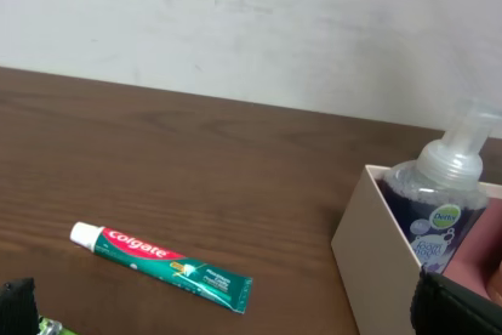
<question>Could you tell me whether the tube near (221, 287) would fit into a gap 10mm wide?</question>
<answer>No</answer>
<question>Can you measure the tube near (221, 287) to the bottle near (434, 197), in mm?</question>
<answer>Roughly 170mm</answer>
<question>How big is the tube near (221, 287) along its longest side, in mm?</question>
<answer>Roughly 146mm</answer>
